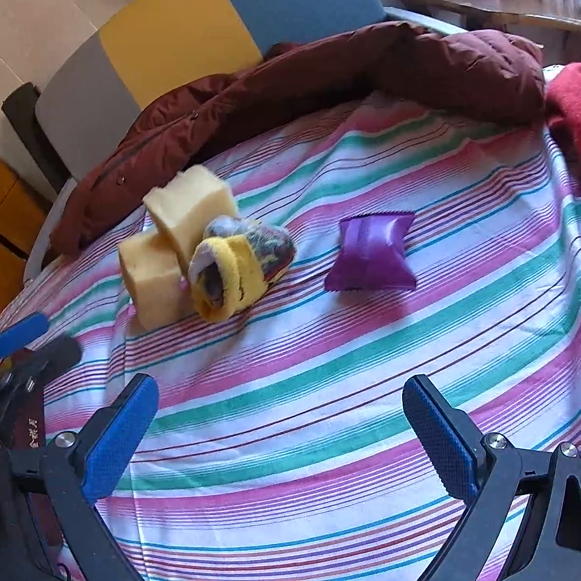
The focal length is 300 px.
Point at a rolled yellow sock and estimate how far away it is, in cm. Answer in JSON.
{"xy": [240, 267], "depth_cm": 18.3}
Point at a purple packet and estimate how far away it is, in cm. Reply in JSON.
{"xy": [372, 252], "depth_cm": 16.7}
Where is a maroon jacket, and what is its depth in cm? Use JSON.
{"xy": [330, 79], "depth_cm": 25.9}
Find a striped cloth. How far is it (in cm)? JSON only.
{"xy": [330, 386], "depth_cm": 16.5}
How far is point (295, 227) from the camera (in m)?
0.224
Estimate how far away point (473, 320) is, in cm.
14.9
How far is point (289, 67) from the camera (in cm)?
24.9
